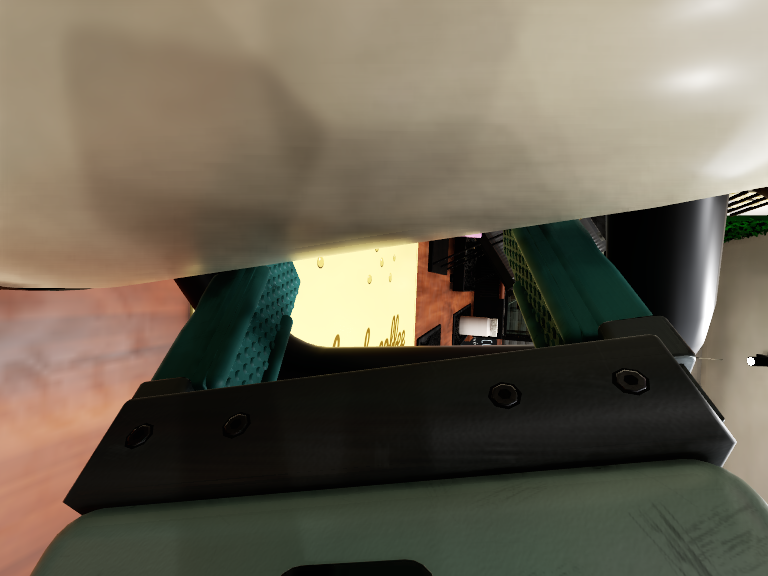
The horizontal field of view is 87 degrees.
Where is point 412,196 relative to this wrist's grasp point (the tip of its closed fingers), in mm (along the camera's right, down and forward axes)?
(1, 5, -91)

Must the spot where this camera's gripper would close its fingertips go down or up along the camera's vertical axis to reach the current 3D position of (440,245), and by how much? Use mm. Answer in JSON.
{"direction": "up", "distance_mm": 99}

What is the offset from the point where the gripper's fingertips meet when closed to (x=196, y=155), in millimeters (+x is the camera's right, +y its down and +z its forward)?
(-29, 1, -97)

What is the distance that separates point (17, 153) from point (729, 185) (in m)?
0.107

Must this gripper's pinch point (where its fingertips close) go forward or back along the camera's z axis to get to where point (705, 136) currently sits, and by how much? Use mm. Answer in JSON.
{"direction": "back", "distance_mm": 103}

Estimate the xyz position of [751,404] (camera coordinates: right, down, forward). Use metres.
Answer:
(2.447, 0.776, 2.669)

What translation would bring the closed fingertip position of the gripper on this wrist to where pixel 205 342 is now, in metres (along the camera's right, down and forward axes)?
(-0.048, 0.033, -0.052)

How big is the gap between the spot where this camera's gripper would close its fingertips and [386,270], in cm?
52.7

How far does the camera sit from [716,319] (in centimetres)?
317.9

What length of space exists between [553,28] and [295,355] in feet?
0.432

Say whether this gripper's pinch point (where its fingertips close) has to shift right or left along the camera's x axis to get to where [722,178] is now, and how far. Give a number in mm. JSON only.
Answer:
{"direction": "right", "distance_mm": 47}

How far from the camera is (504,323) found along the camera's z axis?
7.079 feet

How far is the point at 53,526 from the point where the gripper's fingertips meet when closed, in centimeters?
21.8

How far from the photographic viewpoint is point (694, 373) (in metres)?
3.404

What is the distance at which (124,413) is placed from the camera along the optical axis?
73mm

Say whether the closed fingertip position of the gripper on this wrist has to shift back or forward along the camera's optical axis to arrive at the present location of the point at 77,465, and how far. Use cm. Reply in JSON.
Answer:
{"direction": "forward", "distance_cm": 5.4}

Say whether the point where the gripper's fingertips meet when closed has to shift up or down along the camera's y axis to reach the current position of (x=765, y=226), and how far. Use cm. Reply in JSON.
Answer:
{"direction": "up", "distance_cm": 32.3}

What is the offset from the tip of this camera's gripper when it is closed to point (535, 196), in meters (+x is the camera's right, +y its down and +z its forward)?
(0.020, 0.005, -0.090)

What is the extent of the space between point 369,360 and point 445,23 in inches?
4.49

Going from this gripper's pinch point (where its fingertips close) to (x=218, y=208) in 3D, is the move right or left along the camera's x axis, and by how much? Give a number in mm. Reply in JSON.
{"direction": "left", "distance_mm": 30}
